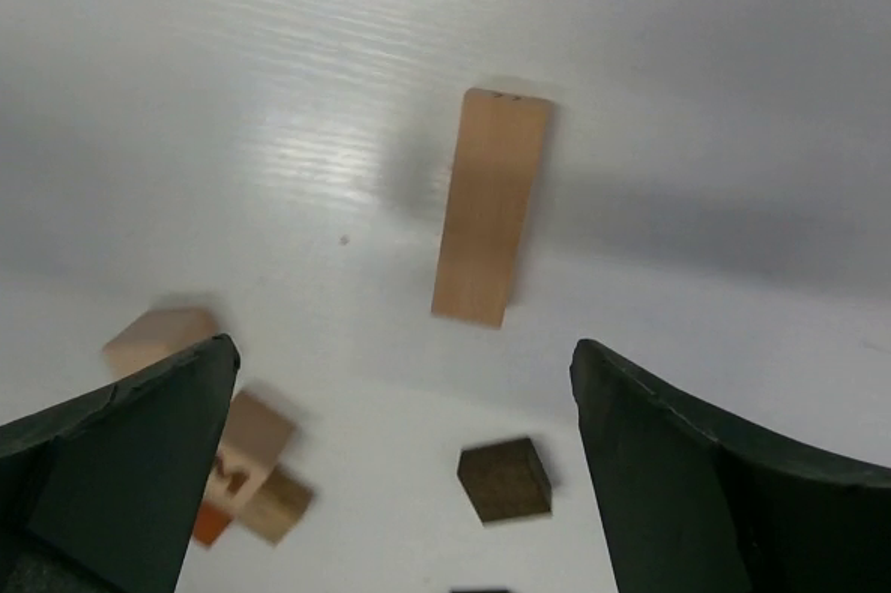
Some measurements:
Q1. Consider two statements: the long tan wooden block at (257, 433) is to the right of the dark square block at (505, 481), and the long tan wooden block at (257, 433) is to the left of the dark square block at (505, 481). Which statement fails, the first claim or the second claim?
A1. the first claim

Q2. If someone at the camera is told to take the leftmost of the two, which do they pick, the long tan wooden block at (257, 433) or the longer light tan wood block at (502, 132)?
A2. the long tan wooden block

